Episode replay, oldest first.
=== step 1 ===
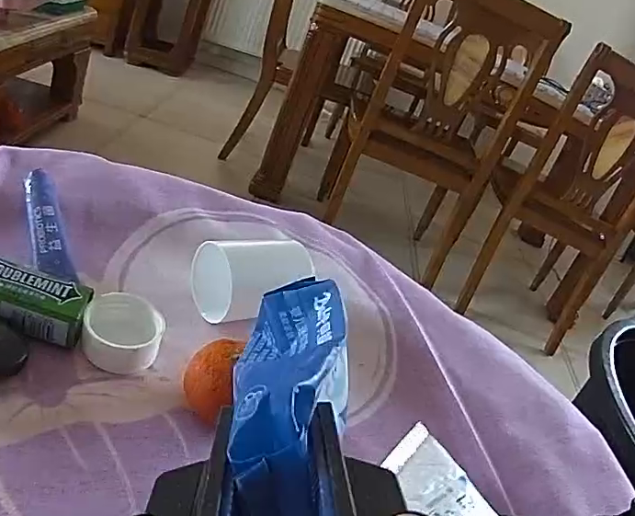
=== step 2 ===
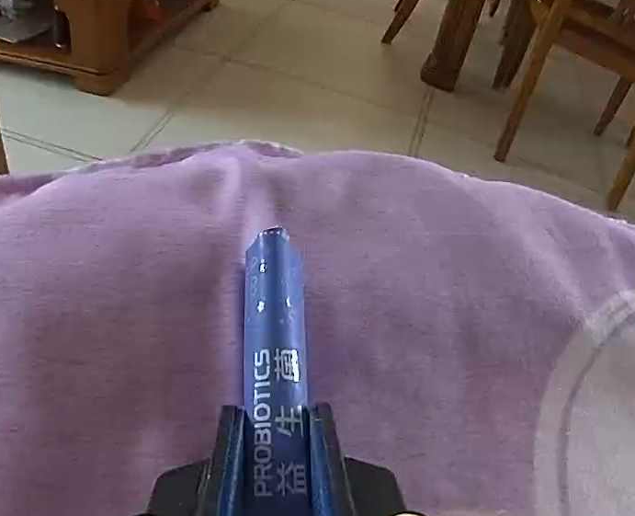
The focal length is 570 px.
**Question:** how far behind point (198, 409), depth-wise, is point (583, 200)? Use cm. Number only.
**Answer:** 138.3

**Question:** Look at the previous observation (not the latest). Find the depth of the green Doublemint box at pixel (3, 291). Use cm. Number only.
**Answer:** 20.6

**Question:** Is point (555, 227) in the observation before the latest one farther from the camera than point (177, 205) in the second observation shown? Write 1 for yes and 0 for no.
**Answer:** 1

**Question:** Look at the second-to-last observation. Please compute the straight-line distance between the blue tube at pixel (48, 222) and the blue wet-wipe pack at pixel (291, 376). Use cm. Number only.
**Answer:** 21.1

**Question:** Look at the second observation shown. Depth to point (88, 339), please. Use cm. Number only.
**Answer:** 12.9

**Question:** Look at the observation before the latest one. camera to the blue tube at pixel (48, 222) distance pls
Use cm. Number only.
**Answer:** 26.5

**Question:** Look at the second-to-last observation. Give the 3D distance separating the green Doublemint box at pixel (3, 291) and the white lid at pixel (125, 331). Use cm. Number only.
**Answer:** 5.7

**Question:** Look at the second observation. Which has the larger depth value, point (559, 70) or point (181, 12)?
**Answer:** point (559, 70)

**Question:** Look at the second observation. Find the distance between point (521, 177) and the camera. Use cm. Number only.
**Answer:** 150.3

